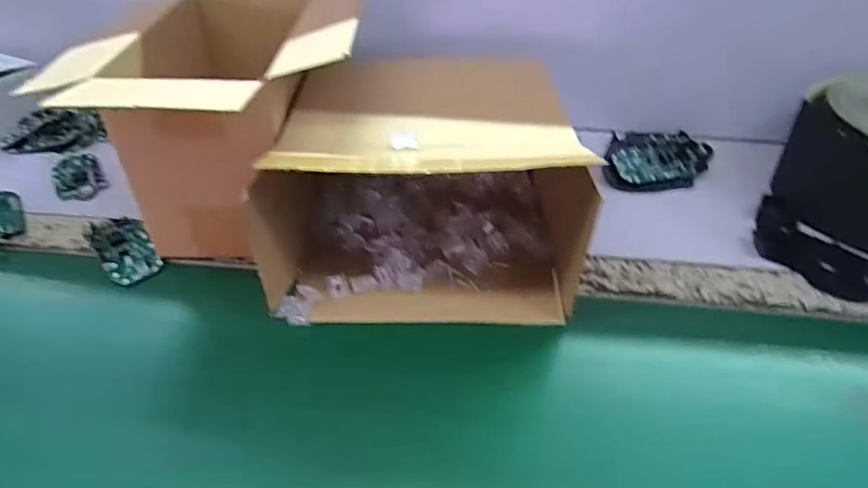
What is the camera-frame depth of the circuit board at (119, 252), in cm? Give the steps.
Edges: (105, 219), (141, 282)
Physical size across the view ≈ 6.7 cm
Size in pixels = sqrt((141 - 105)^2 + (282 - 219)^2) = 73 px
Focal length ≈ 530 px
Depth = focal length * physical size / size in pixels = 530 * 6.7 / 73 = 48.6 cm
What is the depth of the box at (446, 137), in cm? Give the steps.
Edges: (246, 202), (601, 200)
Physical size across the view ≈ 31.4 cm
Size in pixels = sqrt((601 - 246)^2 + (202 - 200)^2) = 355 px
Depth = focal length * physical size / size in pixels = 530 * 31.4 / 355 = 46.9 cm
